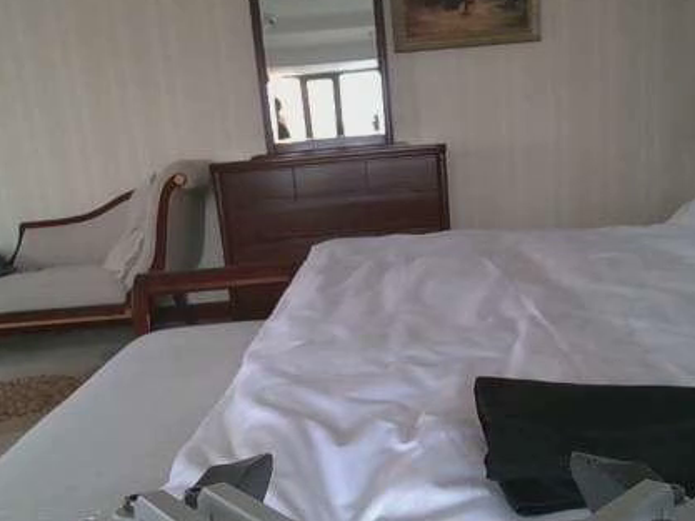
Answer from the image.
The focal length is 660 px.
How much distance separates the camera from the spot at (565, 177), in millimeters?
3774 millimeters

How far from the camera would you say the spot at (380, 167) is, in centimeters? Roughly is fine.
331 centimeters

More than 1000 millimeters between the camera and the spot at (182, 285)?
yes

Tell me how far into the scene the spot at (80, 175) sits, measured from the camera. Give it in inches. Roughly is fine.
150 inches

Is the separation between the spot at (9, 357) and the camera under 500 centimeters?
yes

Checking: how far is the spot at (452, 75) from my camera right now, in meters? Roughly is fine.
3.71 meters

